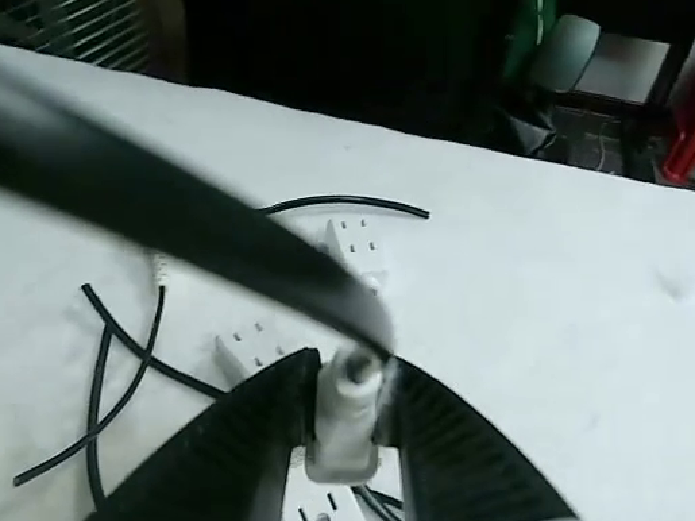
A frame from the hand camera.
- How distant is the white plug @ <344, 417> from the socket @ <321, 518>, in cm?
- ~13.0 cm
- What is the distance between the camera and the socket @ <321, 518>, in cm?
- 23.2 cm from the camera.
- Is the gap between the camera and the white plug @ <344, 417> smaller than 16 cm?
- Yes
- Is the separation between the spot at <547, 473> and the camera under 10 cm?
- No
